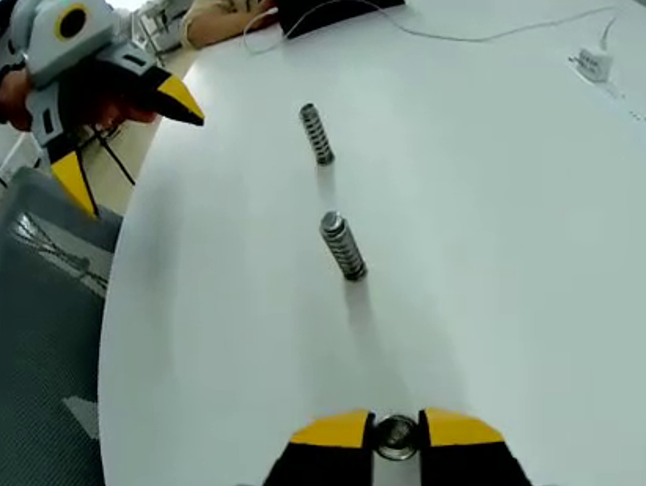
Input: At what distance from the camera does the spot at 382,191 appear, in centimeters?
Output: The depth is 24.8cm.
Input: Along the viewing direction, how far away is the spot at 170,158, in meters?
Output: Somewhere near 0.384m.
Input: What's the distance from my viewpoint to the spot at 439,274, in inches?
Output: I'd estimate 7.8in.
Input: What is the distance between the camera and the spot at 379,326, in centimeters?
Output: 19.3cm or so.
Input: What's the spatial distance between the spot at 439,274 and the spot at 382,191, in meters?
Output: roughly 0.083m
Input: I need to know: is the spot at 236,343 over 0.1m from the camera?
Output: yes
